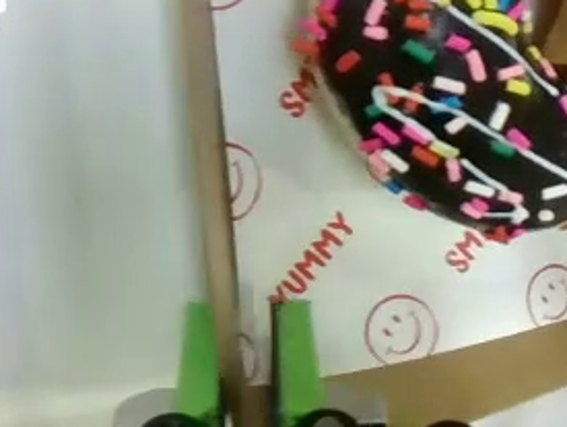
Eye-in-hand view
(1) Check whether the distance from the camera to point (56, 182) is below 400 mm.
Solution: yes
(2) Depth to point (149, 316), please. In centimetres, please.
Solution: Close to 16.8 cm.
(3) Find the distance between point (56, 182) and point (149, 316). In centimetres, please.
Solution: 3.8 cm or so.
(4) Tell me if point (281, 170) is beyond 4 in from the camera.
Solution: yes
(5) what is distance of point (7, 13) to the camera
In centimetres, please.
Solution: Somewhere near 13.5 cm.
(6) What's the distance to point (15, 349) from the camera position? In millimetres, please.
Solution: Around 162 mm.
